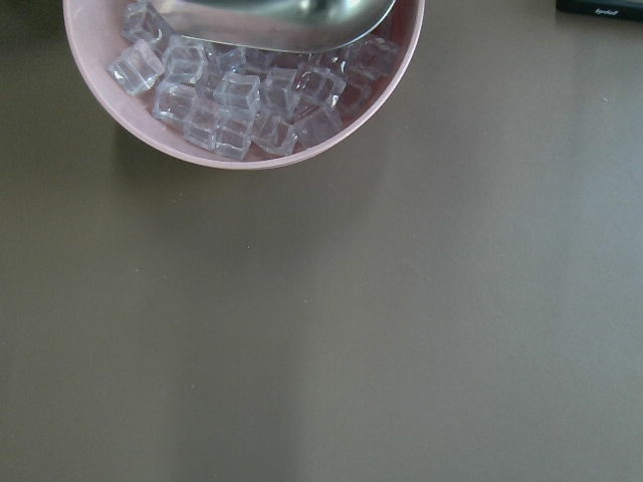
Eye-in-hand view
depth to point (x=481, y=204) (inches): 13
point (x=562, y=293) camera range (inches): 13
camera-to-point (x=81, y=299) distance (inches): 13
point (x=563, y=97) distance from viewpoint (inches): 14
distance from point (x=81, y=299) to point (x=481, y=204) (inches): 12
point (x=410, y=104) depth estimate (inches): 14
depth reading for point (x=266, y=243) (inches): 13
